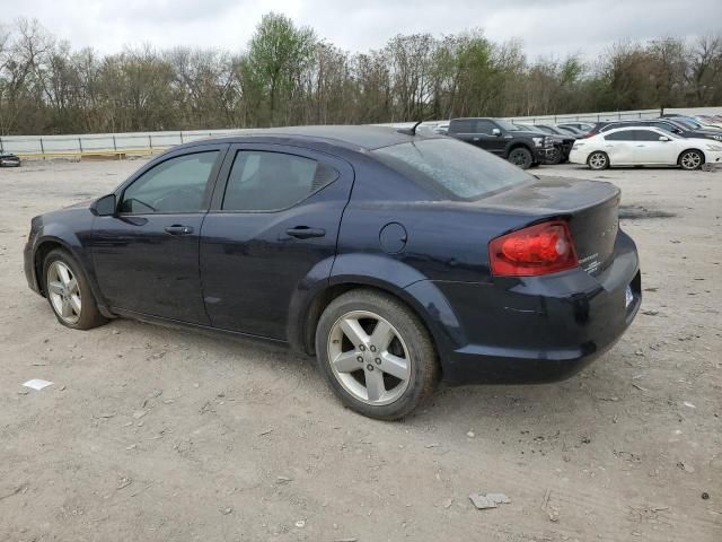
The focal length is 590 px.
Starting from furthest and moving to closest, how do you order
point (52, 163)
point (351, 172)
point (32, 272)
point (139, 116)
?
point (139, 116) > point (52, 163) > point (32, 272) > point (351, 172)

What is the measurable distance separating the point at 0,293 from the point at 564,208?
5.67 m

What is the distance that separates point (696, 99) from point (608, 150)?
168ft

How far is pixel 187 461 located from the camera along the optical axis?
2.95 meters

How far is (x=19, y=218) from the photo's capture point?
37.0 ft

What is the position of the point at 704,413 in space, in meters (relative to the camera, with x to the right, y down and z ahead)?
(1.88, 0.78, 3.21)

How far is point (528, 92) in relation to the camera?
194 ft

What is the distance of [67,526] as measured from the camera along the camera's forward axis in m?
2.50

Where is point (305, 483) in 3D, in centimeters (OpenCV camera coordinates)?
(-26, 100, 275)

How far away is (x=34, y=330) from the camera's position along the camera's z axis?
4871 millimetres

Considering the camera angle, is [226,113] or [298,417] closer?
[298,417]

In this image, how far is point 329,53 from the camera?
2074 inches

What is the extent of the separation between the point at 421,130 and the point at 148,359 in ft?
8.36

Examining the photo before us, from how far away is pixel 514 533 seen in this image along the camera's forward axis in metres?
2.39

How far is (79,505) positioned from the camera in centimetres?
263

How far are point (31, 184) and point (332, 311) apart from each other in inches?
781

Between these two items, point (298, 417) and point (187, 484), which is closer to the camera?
point (187, 484)

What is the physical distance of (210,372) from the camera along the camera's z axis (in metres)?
3.96

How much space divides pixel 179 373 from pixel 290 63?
5365 cm

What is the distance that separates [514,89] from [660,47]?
1802 cm

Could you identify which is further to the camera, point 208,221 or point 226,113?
point 226,113

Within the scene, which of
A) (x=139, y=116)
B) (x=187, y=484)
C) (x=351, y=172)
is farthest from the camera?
(x=139, y=116)

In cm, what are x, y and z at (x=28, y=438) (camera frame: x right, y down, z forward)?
(-181, 91, 319)
